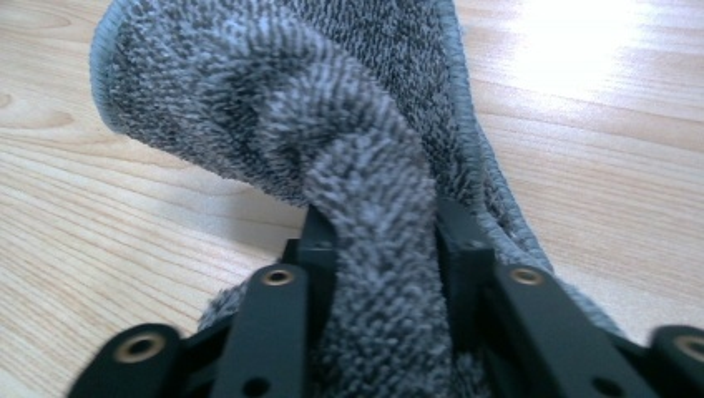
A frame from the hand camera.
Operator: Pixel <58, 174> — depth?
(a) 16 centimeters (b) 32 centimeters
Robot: a
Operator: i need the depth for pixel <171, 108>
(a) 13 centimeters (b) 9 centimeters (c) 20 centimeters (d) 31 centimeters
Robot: b
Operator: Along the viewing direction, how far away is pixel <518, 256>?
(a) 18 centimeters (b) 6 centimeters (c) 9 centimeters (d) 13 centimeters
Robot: c
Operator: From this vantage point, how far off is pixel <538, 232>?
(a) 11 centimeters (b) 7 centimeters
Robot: a
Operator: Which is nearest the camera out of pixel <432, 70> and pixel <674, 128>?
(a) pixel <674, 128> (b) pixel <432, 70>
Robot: b
